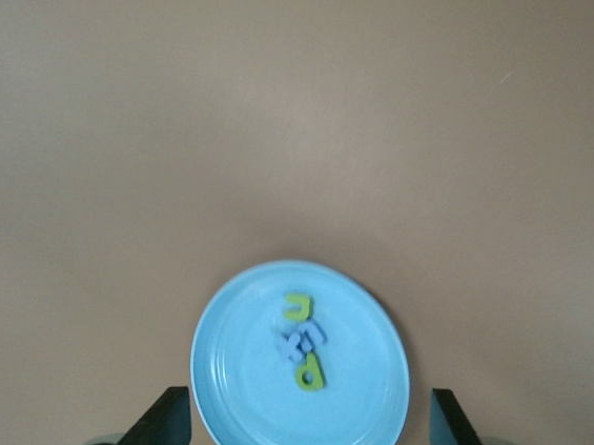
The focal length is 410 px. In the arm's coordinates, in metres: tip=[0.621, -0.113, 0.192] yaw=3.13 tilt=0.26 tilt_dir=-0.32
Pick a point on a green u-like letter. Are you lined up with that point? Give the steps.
Green u-like letter: pixel (299, 307)
Where the gripper would land: (376, 329)
Offset right in the picture ~ -0.070 m
Offset up in the picture ~ 0.015 m
Picture right, in the arm's axes = (cos(yaw), sin(yaw)) = (cos(3.13), sin(3.13)) = (-1.000, 0.012)
Picture up, in the arm's axes = (-sin(yaw), cos(yaw)) = (-0.012, -1.000)
Move = offset right * picture right + offset up * picture up = -0.070 * (-1.000, 0.012) + 0.015 * (-0.012, -1.000) = (0.070, -0.016) m
Target = tip + move = (0.621, -0.113) + (0.070, -0.016) = (0.691, -0.129) m
Distance to move = sqrt(0.070**2 + (-0.016)**2) = 0.072 m
Lined up (within 0.02 m)? 0.072 >= 0.02, so no
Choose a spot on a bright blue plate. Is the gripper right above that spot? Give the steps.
Bright blue plate: pixel (248, 421)
Where the gripper would land: (376, 329)
Offset right in the picture ~ -0.123 m
Offset up in the picture ~ -0.091 m
Picture right, in the arm's axes = (cos(yaw), sin(yaw)) = (cos(3.13), sin(3.13)) = (-1.000, 0.012)
Picture up, in the arm's axes = (-sin(yaw), cos(yaw)) = (-0.012, -1.000)
Move = offset right * picture right + offset up * picture up = -0.123 * (-1.000, 0.012) + (-0.091) * (-0.012, -1.000) = (0.124, 0.090) m
Target = tip + move = (0.621, -0.113) + (0.124, 0.090) = (0.745, -0.023) m
Distance to move = sqrt(0.124**2 + 0.090**2) = 0.153 m
Lined up (within 0.02 m)? 0.153 >= 0.02, so no
